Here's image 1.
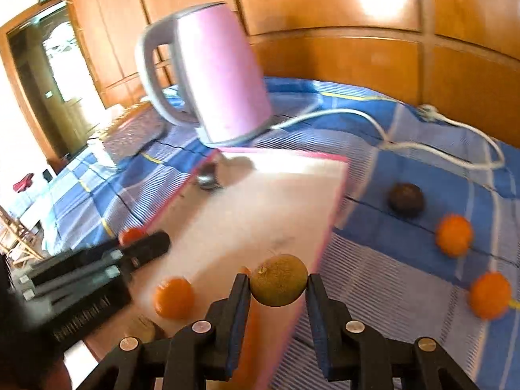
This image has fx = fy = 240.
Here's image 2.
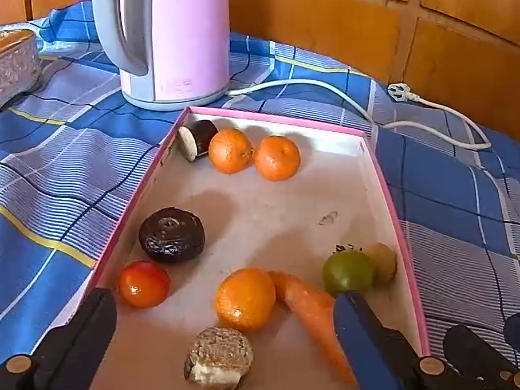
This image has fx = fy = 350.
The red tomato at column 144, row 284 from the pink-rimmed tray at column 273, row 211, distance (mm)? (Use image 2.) The distance is about 127 millimeters.
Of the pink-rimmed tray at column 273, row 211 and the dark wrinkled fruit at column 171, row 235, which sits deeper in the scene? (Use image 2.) The pink-rimmed tray is farther.
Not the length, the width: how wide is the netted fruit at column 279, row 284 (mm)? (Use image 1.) It measures about 28 millimeters.
